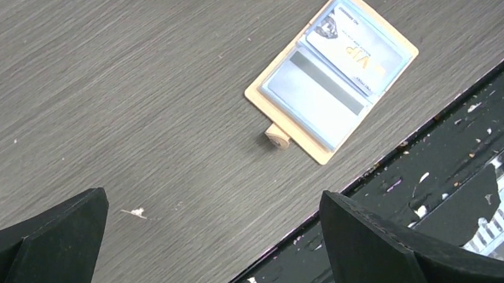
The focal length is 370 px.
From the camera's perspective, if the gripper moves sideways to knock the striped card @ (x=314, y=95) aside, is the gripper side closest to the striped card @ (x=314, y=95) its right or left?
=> right
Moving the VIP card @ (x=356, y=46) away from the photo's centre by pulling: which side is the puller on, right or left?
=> right
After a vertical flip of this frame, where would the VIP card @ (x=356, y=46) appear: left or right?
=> right
